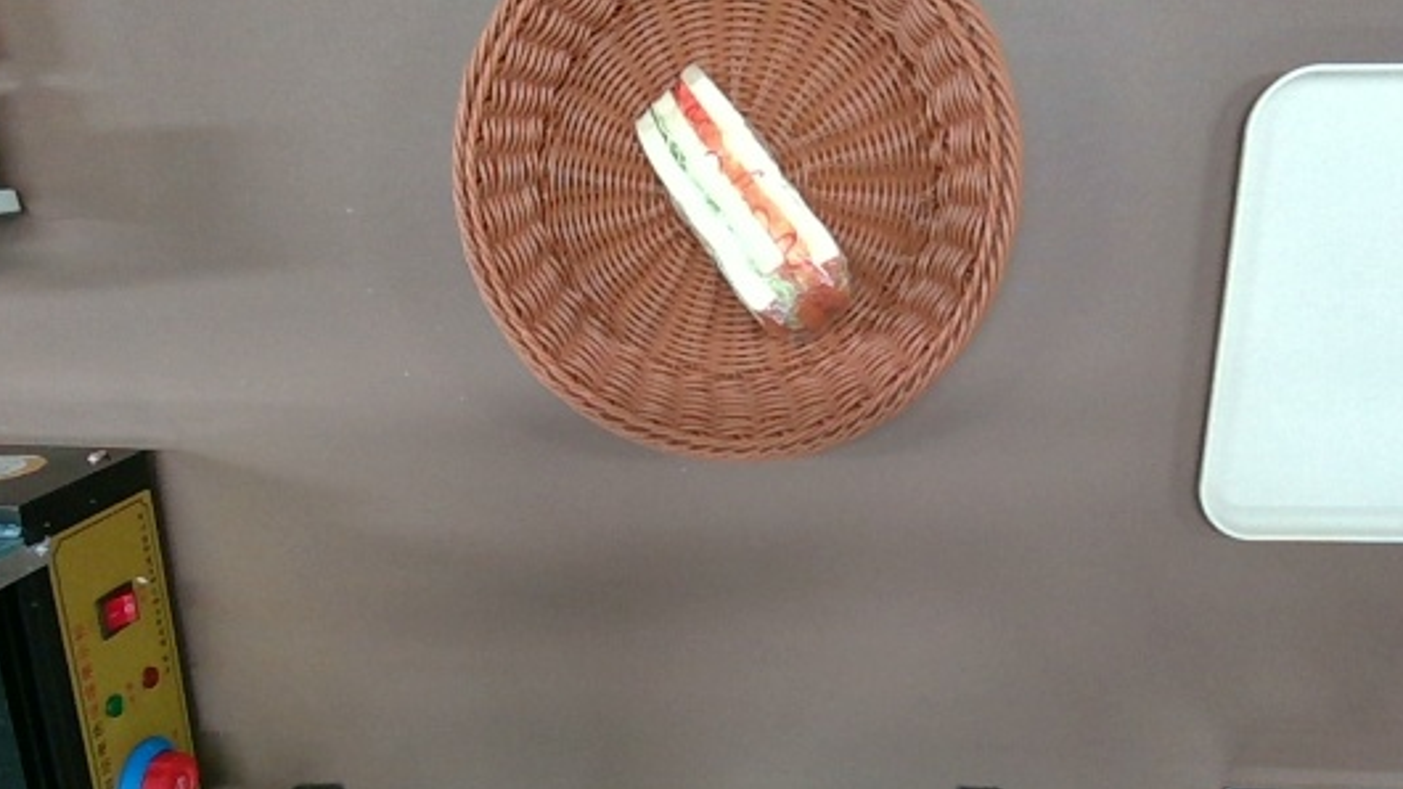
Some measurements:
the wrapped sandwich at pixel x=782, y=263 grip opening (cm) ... 4.9
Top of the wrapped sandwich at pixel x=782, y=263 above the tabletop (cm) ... 12.3
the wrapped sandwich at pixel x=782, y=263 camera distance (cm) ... 47.2
